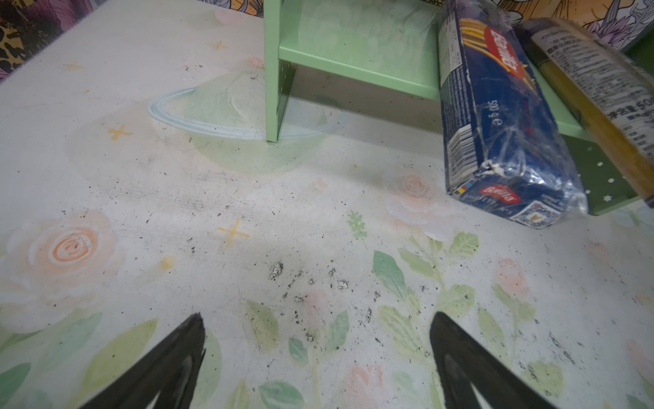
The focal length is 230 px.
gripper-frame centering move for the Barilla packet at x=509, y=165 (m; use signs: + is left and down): [-0.110, -0.044]
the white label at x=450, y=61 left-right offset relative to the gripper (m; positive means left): -0.119
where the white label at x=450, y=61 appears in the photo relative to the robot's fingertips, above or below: above
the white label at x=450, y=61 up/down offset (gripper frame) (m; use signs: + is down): -0.098
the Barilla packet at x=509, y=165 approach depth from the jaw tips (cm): 6.4
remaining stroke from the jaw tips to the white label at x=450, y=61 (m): 0.177
